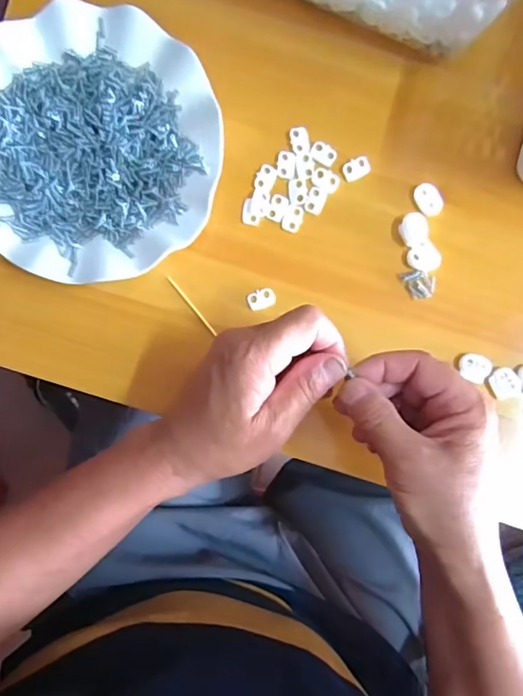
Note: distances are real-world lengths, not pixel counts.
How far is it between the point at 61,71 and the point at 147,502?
11.89 inches

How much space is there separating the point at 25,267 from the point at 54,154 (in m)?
0.082

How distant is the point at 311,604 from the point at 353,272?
0.279 m

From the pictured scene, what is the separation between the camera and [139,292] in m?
0.372

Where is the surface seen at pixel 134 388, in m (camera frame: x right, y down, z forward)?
(-0.094, 0.030, 0.366)

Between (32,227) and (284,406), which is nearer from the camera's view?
(284,406)

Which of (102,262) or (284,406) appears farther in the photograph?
(102,262)

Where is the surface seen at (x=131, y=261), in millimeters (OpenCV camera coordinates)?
(-92, -59, 356)

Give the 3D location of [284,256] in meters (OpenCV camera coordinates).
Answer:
(0.016, -0.066, 0.379)

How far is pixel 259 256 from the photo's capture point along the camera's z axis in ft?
1.242

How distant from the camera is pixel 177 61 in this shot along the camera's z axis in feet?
1.197

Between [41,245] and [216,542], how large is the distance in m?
0.279

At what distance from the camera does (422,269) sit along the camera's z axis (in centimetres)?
37.9

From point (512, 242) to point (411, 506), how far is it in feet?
0.736

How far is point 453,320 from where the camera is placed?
382 mm

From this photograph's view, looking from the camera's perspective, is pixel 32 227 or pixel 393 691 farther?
pixel 393 691

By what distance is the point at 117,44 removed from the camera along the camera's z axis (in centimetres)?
36.9

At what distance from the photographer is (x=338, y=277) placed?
378 mm

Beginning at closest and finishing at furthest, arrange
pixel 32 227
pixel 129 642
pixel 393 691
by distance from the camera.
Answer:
pixel 129 642 → pixel 32 227 → pixel 393 691

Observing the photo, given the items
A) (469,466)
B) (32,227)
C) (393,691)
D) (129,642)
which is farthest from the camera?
(393,691)

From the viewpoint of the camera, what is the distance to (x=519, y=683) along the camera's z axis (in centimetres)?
27.7

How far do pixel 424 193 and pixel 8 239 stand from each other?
0.968ft

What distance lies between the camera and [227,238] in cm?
38.0
